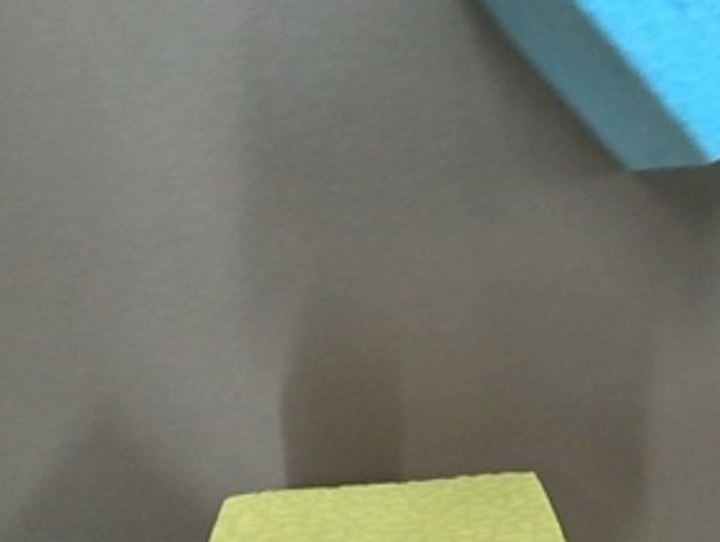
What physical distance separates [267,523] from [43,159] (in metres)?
0.095

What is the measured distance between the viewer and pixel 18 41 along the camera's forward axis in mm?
208

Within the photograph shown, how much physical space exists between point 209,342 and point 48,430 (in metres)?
0.040

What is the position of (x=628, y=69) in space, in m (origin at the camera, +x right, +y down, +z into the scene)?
(0.042, -0.031, 0.148)

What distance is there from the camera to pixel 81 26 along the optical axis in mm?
207

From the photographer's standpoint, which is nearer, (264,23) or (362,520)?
(362,520)

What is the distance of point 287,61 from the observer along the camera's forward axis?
8.08 inches

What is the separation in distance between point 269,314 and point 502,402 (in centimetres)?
5.4

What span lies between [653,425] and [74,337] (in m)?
0.127

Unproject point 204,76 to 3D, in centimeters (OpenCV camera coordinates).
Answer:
(-3.2, -4.0, 20.6)

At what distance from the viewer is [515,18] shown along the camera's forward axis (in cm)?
18.5

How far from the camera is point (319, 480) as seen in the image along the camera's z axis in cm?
21.4

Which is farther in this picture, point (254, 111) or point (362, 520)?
point (254, 111)

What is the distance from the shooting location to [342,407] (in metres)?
0.212

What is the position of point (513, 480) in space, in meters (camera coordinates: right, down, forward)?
(0.028, 0.038, 0.174)

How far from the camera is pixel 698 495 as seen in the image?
0.209 meters

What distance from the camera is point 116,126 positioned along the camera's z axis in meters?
0.209

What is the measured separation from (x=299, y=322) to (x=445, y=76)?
6.0 cm

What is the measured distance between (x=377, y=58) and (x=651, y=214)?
0.218 feet

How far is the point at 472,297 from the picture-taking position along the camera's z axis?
20.8cm

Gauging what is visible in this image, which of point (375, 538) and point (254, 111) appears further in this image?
point (254, 111)
